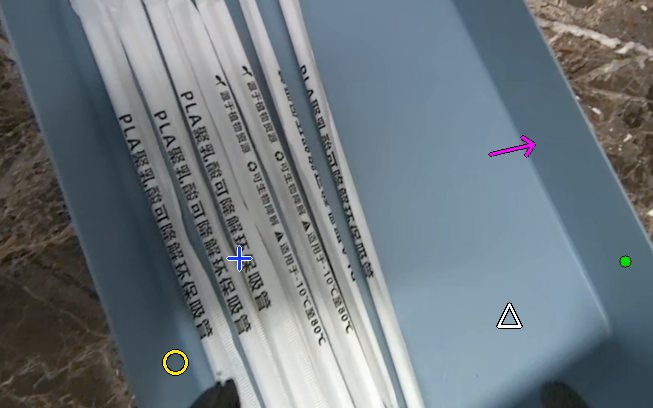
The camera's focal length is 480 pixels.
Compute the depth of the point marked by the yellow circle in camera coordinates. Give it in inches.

7.6 in

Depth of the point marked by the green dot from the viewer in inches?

7.5 in

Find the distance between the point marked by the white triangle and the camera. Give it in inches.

8.3 in

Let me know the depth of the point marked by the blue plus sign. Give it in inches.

7.9 in

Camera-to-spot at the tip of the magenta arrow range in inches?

8.4 in

